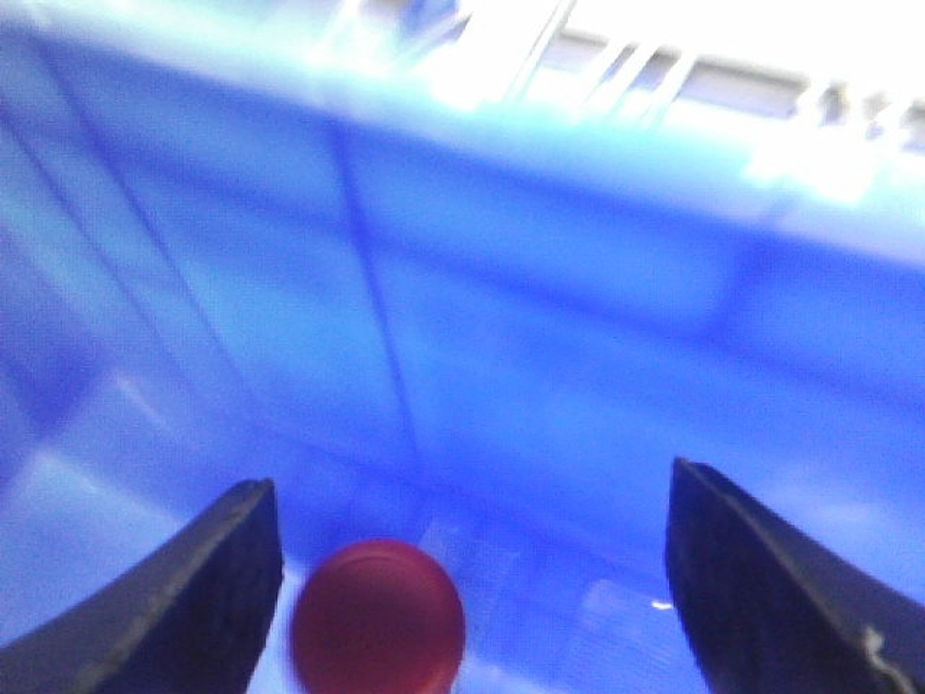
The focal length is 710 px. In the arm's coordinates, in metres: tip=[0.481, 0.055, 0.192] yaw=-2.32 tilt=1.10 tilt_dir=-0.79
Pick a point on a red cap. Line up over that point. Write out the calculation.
Red cap: pixel (377, 615)
Spot straight below the gripper: (458, 642)
Gap right in the image ≈ -0.018 m
Gap up in the image ≈ 0.006 m
Image right, in the arm's axes = (cos(yaw), sin(yaw)) = (cos(-2.32), sin(-2.32)) = (-0.681, -0.732)
Image up, in the arm's axes = (-sin(yaw), cos(yaw)) = (0.732, -0.681)
Move = gap right * image right + gap up * image up = -0.018 * (-0.681, -0.732) + 0.006 * (0.732, -0.681) = (0.017, 0.009) m
Goal = tip + move = (0.481, 0.055) + (0.017, 0.009) = (0.498, 0.064) m
Length of the move = sqrt(0.017^2 + 0.009^2) = 0.019 m
Lined up to begin with (within 0.02 m)? 0.019 < 0.02, so yes
